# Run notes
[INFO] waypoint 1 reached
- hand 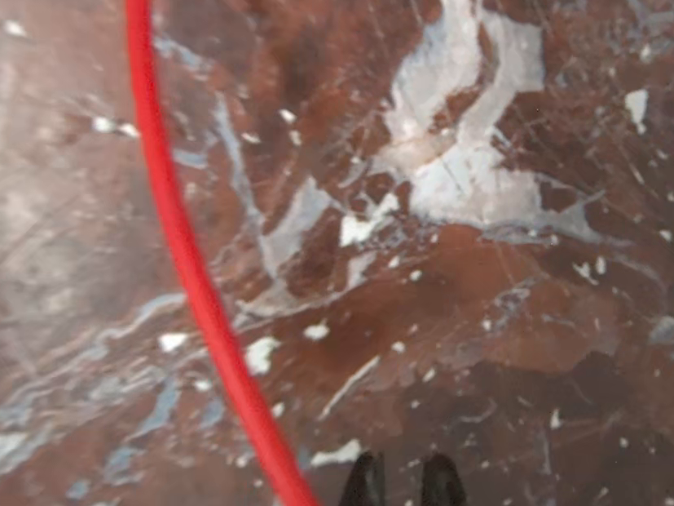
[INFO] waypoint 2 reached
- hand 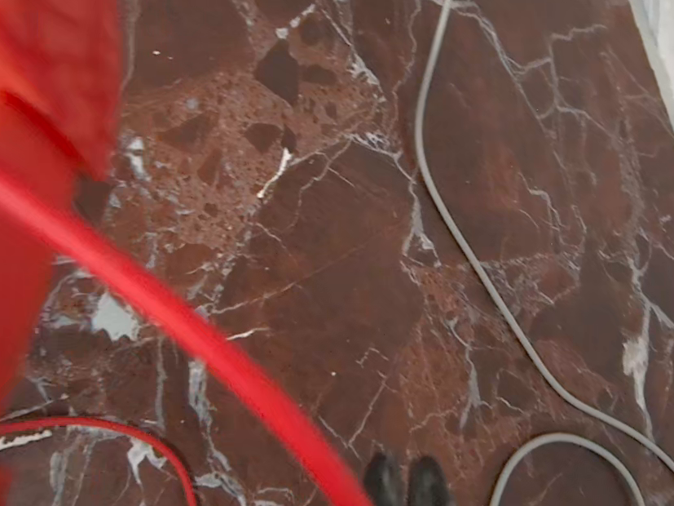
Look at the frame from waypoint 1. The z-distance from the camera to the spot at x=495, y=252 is 11.0 cm.
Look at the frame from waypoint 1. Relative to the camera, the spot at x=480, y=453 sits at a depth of 12.8 cm.
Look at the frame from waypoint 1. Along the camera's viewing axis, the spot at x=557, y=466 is 13.3 cm out.
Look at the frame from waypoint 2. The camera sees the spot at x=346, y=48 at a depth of 29.1 cm.
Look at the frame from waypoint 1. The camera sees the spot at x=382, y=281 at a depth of 10.9 cm.
